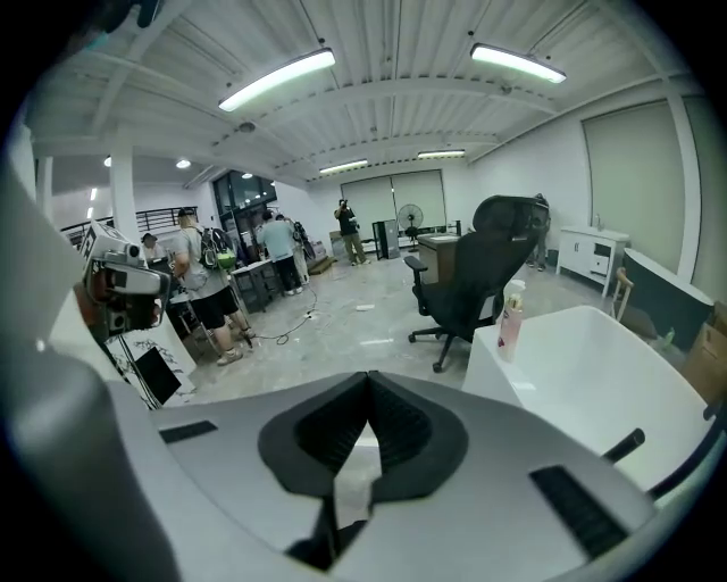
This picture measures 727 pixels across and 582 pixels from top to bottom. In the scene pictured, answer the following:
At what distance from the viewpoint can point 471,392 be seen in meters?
0.617

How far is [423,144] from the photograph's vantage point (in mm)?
3174

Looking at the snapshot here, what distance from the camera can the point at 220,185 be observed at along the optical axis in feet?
17.843

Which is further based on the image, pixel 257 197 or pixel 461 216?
pixel 257 197

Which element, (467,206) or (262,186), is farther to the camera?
(262,186)

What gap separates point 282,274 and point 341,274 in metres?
1.330

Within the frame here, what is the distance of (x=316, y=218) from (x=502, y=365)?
6165mm

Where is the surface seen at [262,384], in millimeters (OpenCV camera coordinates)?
(-867, 783, 1219)

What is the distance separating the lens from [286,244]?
294.9 centimetres

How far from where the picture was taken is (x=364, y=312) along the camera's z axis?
2109 mm

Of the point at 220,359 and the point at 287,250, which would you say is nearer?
the point at 220,359

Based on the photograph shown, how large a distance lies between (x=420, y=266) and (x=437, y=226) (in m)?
5.149

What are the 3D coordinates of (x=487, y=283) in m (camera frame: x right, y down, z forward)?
(0.618, -0.042, 0.764)

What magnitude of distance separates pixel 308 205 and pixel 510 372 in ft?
20.998

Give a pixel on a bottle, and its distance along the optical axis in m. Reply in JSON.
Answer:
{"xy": [510, 318], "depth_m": 0.382}

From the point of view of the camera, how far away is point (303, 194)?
5.271 metres

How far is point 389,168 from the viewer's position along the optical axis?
4.737m

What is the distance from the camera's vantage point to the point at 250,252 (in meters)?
6.280
